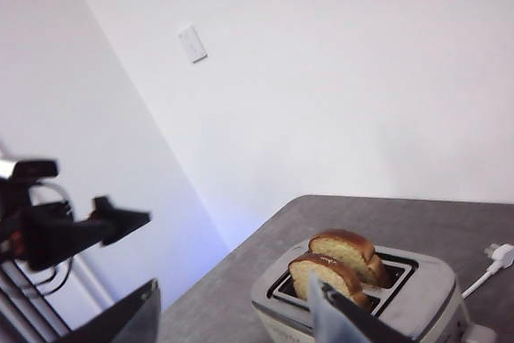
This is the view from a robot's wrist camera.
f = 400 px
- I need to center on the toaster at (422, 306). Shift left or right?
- Right.
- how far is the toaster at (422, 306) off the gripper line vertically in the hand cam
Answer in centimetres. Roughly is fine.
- Down: 17 cm.
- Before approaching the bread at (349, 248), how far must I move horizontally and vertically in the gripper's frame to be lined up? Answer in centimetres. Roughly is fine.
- Right: 14 cm / down: 15 cm.
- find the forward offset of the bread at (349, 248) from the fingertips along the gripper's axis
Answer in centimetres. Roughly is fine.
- About 33 cm.
